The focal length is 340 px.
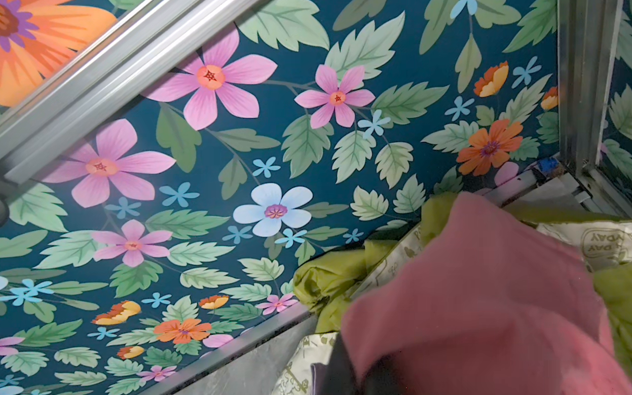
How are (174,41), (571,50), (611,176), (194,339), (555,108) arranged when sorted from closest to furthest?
(174,41), (571,50), (555,108), (611,176), (194,339)

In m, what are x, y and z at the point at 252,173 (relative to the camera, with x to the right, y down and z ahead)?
(-0.060, -0.024, 0.346)

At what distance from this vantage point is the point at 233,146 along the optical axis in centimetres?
31.4

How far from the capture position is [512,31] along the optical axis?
273 mm

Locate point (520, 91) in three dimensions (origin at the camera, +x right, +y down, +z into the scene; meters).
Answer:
(0.220, -0.106, 0.332)

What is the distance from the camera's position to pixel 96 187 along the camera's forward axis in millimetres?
318

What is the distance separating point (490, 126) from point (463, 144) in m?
0.036

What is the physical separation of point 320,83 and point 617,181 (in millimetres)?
406

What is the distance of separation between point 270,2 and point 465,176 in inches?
12.56

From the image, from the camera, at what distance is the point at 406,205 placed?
1.450 feet

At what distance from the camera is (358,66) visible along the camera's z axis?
27.3cm

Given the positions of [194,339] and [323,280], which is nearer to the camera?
[323,280]

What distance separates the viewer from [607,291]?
1.046 ft

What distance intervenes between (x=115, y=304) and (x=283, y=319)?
0.227m

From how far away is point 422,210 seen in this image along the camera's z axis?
0.417 metres

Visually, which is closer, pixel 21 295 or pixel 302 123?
pixel 302 123

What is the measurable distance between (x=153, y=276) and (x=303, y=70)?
30.8cm

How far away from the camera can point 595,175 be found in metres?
0.413

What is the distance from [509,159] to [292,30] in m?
0.331

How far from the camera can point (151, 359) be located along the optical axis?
601mm

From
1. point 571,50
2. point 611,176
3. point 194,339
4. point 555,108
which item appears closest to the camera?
point 571,50

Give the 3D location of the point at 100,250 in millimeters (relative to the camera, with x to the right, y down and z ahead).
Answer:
(-217, 47, 384)

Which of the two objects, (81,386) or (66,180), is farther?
(81,386)
